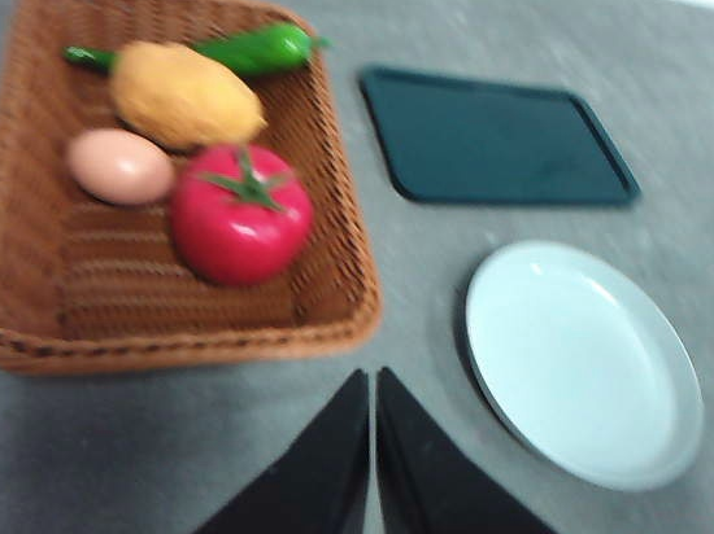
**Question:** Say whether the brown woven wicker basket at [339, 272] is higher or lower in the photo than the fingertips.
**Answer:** higher

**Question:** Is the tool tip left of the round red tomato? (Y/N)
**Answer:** N

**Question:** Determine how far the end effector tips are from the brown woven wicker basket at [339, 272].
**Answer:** ~22.5 cm

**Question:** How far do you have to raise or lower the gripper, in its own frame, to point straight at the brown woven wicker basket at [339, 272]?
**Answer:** 6.6 cm down

